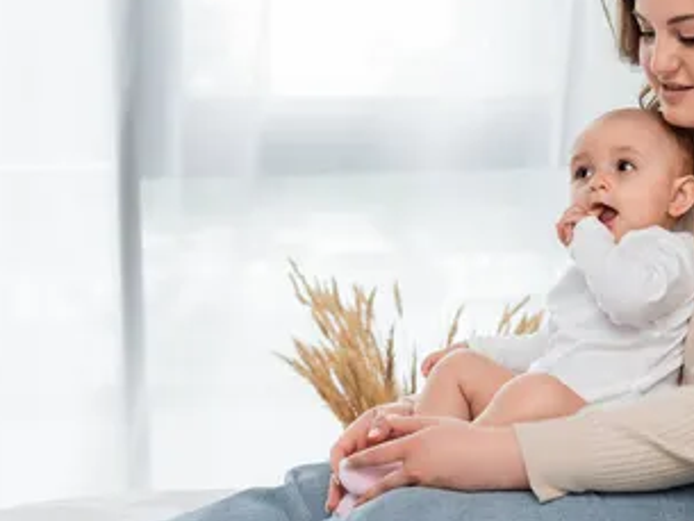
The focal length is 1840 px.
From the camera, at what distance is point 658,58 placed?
2.15 meters

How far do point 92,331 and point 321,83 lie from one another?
67 centimetres

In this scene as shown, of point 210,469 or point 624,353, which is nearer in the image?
point 624,353

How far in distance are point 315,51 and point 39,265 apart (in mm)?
687

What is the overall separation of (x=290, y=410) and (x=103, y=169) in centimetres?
62

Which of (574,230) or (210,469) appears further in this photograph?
(210,469)

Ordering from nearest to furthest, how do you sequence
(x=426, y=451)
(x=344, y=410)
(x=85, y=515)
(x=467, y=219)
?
(x=426, y=451) < (x=85, y=515) < (x=344, y=410) < (x=467, y=219)

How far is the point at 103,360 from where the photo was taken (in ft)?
11.9

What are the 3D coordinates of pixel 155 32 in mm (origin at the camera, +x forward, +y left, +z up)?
(3635, 374, 446)

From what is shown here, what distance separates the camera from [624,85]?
372cm

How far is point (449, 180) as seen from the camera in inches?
149

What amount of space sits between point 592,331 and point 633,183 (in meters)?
0.19

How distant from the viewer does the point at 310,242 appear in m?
3.73

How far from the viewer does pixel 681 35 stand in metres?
2.15

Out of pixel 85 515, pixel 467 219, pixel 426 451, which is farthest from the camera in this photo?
pixel 467 219

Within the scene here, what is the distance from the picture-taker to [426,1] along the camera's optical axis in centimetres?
371

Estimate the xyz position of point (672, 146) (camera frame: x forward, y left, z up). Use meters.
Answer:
(2.21, -0.39, 0.14)

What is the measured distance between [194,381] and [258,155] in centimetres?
47

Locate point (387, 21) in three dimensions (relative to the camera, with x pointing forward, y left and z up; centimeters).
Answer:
(370, -8, 48)

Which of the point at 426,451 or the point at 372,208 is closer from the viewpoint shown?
the point at 426,451

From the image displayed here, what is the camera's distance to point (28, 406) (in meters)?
3.62

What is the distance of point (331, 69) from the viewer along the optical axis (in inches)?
145

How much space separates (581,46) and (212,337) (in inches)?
37.7
